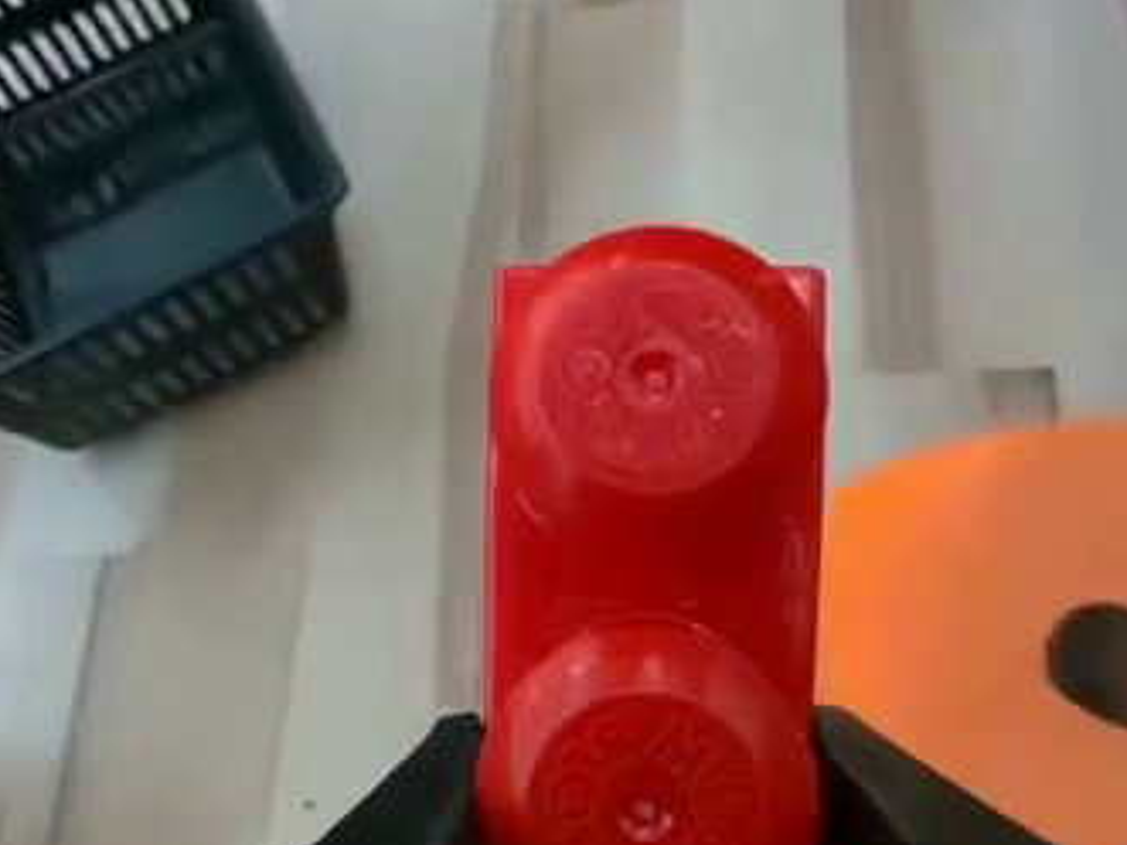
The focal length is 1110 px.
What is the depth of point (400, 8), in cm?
33.5
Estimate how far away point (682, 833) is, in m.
0.08
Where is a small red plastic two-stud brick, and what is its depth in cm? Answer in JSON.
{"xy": [658, 379], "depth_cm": 8.3}
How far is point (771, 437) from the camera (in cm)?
8.3
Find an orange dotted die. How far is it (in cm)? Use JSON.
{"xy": [1121, 638], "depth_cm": 15.1}
